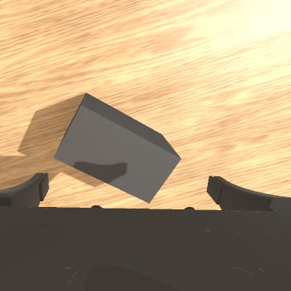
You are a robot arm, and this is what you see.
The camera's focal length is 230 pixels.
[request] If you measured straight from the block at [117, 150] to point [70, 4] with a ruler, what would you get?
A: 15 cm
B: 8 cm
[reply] A
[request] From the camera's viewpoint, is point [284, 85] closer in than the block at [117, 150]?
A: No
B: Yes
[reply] A
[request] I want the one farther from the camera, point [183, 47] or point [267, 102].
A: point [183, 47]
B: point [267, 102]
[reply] B
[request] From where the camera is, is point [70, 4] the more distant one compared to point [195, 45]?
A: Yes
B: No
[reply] B
